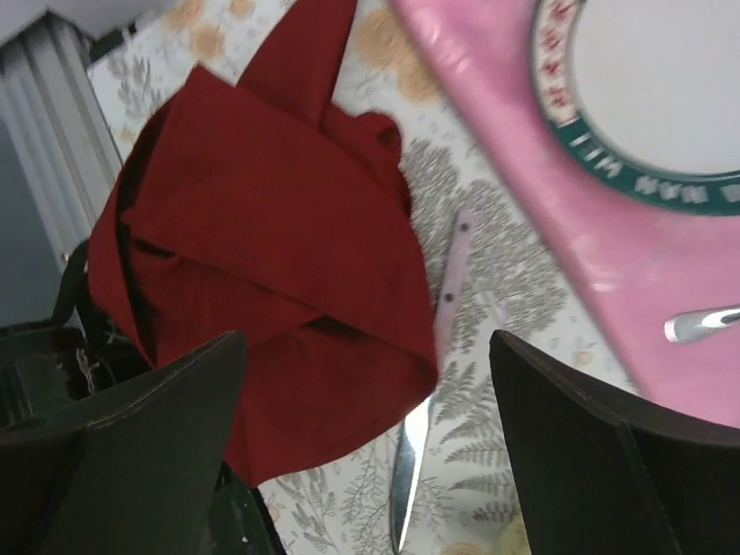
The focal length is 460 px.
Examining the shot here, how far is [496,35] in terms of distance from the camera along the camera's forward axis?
293 mm

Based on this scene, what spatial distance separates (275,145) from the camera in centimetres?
27.6

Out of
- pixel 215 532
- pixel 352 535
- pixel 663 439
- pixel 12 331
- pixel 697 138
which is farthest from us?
pixel 215 532

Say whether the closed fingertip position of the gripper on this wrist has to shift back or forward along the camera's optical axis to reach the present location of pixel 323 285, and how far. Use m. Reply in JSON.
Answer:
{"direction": "forward", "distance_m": 0.121}

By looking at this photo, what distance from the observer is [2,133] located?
0.401m

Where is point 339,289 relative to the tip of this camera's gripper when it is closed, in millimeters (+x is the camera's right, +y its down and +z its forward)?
(-17, -15, 123)

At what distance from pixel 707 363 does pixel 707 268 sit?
0.055 meters

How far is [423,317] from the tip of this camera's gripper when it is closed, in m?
0.137

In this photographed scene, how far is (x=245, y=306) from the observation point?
0.869ft

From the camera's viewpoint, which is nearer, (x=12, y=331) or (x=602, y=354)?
(x=12, y=331)

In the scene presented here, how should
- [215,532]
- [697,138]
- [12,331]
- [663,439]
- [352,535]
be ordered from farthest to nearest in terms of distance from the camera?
1. [215,532]
2. [352,535]
3. [697,138]
4. [12,331]
5. [663,439]

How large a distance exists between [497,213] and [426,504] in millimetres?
199

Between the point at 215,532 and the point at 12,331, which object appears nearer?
the point at 12,331

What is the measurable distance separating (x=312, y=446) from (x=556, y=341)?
0.174m

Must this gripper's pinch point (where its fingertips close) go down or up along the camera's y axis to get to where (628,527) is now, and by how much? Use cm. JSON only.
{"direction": "down", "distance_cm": 1.9}

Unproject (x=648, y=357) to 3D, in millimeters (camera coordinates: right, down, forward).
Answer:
(166, 45, 269)

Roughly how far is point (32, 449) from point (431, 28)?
1.052 ft

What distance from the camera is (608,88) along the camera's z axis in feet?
0.911

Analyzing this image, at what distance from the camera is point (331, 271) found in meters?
0.272

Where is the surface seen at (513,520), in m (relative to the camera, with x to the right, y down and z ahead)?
(0.092, 0.153, 0.289)

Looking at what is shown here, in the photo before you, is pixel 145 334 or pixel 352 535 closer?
pixel 145 334

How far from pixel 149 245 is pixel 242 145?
82 millimetres

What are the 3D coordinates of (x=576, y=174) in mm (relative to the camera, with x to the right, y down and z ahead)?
(128, -68, 282)

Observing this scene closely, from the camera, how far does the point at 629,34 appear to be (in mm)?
277

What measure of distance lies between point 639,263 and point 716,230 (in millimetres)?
45

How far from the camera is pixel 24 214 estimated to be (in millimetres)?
393

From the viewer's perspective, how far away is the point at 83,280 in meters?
0.321
